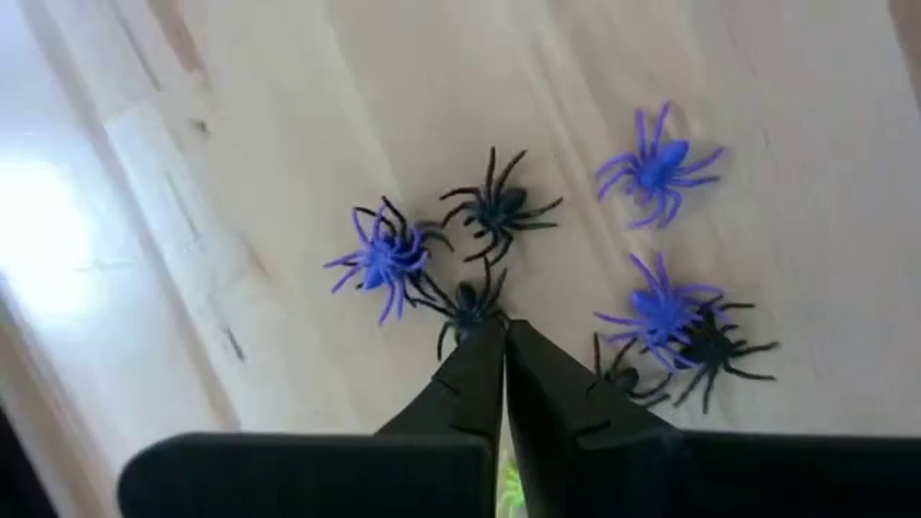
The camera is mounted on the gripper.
> What is the current distance between the fingertips and the black spider seen at (464, 305)? Roughly is fine.
3 centimetres
